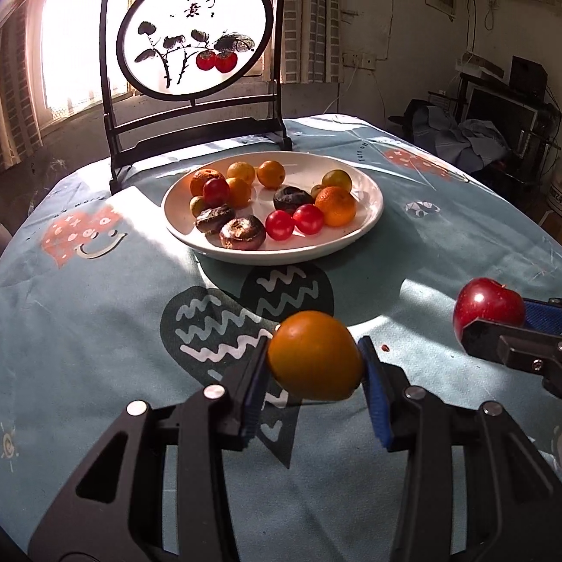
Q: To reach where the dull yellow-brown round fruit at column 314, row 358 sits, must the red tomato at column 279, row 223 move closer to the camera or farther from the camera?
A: closer
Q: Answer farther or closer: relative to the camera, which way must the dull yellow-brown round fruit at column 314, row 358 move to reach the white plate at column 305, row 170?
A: farther
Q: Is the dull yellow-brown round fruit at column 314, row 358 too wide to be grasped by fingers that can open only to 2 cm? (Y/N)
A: Y
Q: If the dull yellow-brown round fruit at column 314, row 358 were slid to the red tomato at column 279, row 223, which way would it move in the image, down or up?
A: up
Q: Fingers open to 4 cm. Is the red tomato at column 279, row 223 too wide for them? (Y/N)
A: N
